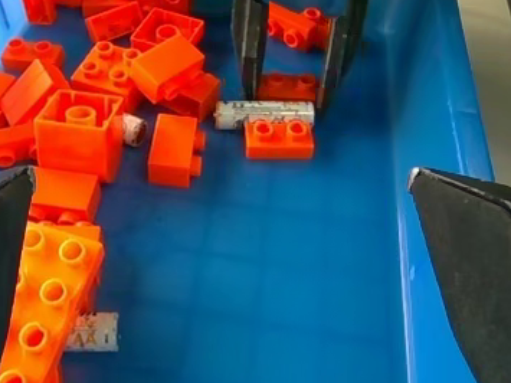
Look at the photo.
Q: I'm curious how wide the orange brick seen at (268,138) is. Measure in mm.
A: 17 millimeters
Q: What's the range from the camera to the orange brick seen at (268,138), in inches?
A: 10 inches
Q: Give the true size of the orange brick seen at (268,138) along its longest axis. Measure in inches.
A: 1 inch
